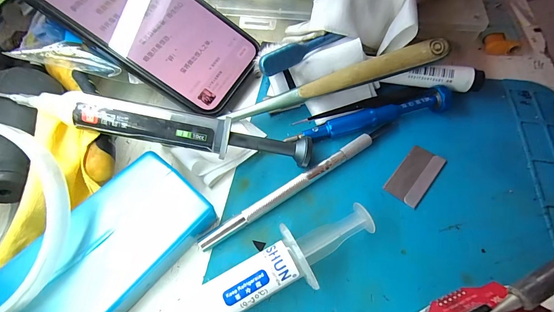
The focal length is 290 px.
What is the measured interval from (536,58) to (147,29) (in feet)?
0.889

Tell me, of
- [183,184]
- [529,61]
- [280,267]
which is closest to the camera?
[280,267]

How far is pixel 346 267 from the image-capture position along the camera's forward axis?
140 mm

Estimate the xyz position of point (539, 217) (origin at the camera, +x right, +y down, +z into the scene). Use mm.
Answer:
(135, 31, 148)

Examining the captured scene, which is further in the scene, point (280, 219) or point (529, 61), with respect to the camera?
point (529, 61)

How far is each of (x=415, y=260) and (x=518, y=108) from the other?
12.6cm

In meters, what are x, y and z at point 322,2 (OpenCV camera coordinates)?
(0.028, -0.095, 0.179)

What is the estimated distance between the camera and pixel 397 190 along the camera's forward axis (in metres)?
0.160

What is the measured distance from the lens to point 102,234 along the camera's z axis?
132mm

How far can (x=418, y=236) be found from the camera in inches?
5.77

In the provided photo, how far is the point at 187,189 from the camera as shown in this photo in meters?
0.143

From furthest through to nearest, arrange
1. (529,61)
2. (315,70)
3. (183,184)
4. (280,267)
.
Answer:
(529,61), (315,70), (183,184), (280,267)

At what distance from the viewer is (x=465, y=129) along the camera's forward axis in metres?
0.177

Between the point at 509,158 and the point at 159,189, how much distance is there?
0.194 m

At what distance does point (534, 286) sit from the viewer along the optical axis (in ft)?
0.324

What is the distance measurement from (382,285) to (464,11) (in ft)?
0.615

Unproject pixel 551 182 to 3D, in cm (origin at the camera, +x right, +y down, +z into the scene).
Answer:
(15.0, 1.4, 15.8)

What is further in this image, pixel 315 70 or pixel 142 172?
pixel 315 70

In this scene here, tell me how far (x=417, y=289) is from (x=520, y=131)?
0.391ft

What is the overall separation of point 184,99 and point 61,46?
7.6cm

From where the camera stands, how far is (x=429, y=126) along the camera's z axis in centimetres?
18.1

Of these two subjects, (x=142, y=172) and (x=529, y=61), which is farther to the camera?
(x=529, y=61)

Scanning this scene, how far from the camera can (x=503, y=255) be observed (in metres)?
0.139
